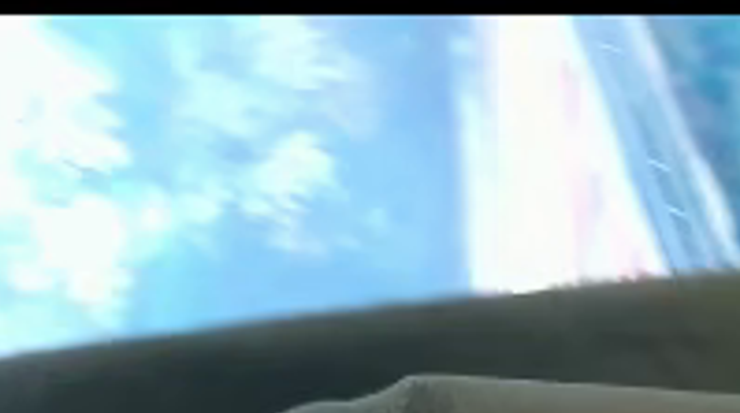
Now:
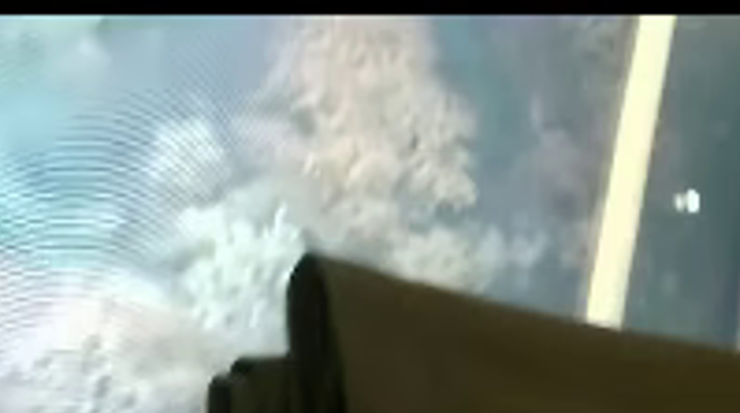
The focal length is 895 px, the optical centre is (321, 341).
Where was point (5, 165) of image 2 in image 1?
out of view
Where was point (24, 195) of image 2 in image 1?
out of view
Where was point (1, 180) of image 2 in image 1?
out of view
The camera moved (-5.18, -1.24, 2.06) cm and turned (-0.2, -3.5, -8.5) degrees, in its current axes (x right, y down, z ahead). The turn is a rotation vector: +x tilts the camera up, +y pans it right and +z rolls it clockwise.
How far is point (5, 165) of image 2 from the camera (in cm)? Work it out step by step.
Match in image 1: out of view, so can't triangulate
Depth by eye ≈ 20.8 cm
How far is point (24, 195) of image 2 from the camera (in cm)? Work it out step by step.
Match in image 1: out of view, so can't triangulate
Depth by eye ≈ 21.0 cm
